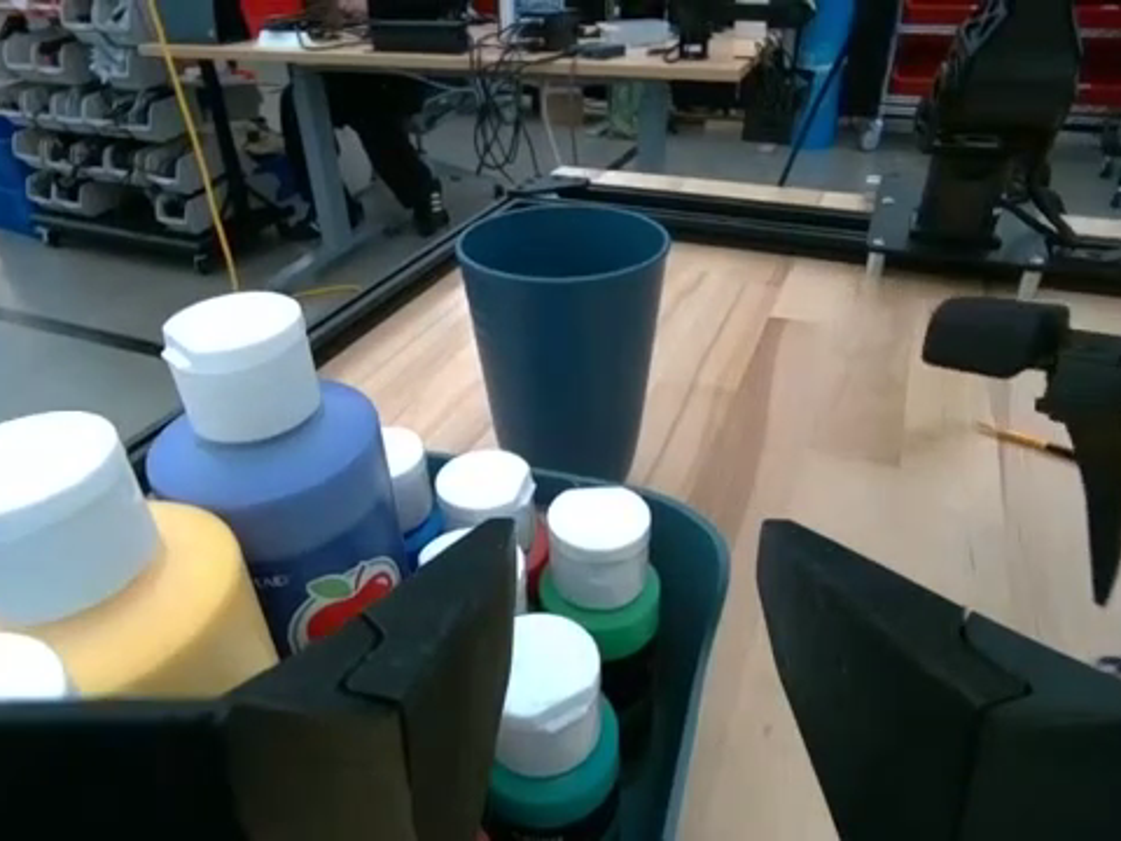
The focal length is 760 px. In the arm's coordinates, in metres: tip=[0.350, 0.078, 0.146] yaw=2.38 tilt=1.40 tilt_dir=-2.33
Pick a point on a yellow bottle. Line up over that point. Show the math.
Yellow bottle: at (78, 582)
Spot straight below the gripper: below the image
Error right in the image ≈ -0.083 m
Error up in the image ≈ -0.001 m
Image right, in the arm's axes = (cos(yaw), sin(yaw)) = (cos(2.38), sin(2.38)) = (-0.724, 0.690)
Image up, in the arm's axes = (-sin(yaw), cos(yaw)) = (-0.690, -0.724)
Move = error right · image right + error up · image up = -0.083 · (-0.724, 0.690) + (-0.001) · (-0.690, -0.724) = (0.061, -0.057) m
Target = tip + move = (0.350, 0.078) + (0.061, -0.057) = (0.411, 0.021) m
Distance to move = √(0.061² + (-0.057)²) = 0.083 m
Already lined up (within 0.02 m)? 0.083 ≥ 0.02, so no
